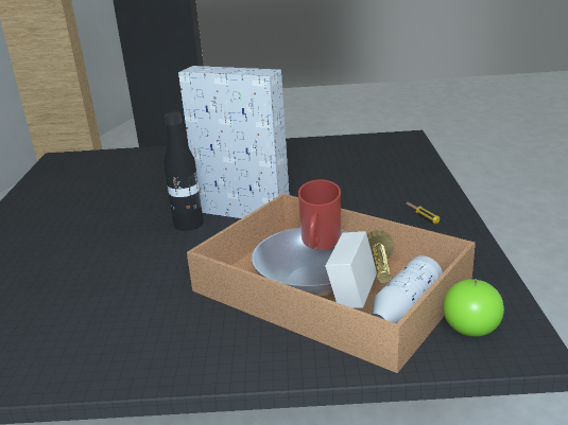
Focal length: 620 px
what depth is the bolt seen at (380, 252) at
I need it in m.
0.941 meters

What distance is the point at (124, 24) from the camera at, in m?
2.279 meters

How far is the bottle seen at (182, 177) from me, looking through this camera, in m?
1.177 meters

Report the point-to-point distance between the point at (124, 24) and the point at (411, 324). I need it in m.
1.846 meters

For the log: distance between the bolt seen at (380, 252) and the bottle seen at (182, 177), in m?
0.435 meters

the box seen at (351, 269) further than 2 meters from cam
No

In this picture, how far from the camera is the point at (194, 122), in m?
1.204 meters

